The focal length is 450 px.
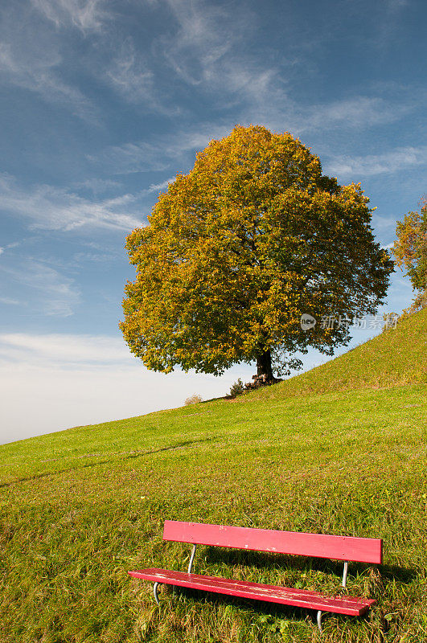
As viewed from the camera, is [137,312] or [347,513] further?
[137,312]

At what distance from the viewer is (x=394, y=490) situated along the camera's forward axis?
22.3 ft

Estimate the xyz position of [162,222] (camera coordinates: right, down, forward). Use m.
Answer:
(-3.21, -6.20, 27.84)

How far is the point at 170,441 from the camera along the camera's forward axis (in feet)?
48.4

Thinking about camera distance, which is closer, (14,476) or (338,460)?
(338,460)

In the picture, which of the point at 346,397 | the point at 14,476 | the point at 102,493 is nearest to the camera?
the point at 102,493

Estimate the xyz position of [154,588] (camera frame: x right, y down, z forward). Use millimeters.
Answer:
(-728, 3318, 5531)

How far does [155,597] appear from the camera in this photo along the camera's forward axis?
5551 mm

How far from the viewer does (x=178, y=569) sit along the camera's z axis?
6.08 meters

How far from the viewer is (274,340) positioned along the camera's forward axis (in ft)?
78.3

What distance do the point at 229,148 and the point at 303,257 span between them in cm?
886

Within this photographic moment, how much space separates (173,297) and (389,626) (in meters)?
20.8

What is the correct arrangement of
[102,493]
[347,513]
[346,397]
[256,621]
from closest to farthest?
1. [256,621]
2. [347,513]
3. [102,493]
4. [346,397]

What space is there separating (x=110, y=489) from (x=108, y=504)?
1.18m

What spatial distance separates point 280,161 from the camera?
25844mm

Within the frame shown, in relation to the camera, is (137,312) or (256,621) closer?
(256,621)

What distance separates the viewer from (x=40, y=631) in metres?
5.60

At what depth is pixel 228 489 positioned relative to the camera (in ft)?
25.5

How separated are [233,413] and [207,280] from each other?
7843mm

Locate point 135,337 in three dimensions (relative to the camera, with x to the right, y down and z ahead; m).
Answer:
(-4.85, 0.97, 27.70)

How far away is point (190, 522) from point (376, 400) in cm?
1191

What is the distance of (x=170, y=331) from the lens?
25594mm

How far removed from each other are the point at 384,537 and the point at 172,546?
2.93 meters
